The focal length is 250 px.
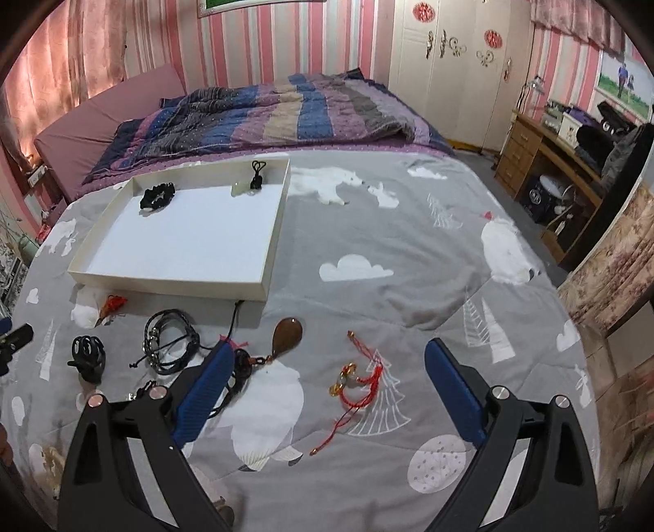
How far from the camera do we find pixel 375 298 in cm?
25.8

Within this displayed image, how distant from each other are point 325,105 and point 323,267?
1.391 meters

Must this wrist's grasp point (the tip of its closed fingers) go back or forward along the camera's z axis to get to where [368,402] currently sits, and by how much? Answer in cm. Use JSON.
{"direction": "forward", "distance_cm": 5.3}

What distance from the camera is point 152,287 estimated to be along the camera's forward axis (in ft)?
0.774

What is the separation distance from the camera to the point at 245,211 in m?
0.336

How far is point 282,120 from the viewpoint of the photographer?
3.616ft

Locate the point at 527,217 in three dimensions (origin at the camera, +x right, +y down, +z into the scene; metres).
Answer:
(1.664, -0.425, 1.590)

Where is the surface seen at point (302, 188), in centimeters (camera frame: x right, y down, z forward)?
(-3.8, -12.2, 37.0)

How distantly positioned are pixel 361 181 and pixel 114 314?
0.406 metres

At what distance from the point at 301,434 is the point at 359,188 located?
1.087 ft

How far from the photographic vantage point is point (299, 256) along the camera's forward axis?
290mm

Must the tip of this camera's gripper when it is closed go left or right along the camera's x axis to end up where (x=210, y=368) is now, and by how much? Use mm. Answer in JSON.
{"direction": "left", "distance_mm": 47}

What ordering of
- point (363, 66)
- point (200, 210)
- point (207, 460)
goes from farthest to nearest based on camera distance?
point (363, 66)
point (200, 210)
point (207, 460)

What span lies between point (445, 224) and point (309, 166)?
0.243m

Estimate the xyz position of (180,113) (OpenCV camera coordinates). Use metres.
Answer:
(-1.034, -1.088, 1.296)

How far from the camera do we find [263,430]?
174 millimetres

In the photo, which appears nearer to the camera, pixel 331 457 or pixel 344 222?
pixel 331 457

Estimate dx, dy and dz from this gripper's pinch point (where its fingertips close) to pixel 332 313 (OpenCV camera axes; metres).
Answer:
(0.003, 0.007, 0.118)

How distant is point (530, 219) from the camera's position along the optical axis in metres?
1.585

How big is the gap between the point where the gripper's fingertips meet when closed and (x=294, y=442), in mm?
117

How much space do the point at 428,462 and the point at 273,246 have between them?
0.269m

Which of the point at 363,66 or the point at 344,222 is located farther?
the point at 363,66

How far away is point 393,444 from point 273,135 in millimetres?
1169

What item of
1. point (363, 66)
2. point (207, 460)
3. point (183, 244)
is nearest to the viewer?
point (207, 460)

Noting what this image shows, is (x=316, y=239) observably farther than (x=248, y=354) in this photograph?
Yes

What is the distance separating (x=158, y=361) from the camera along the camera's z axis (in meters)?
0.198

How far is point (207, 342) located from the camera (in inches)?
8.66
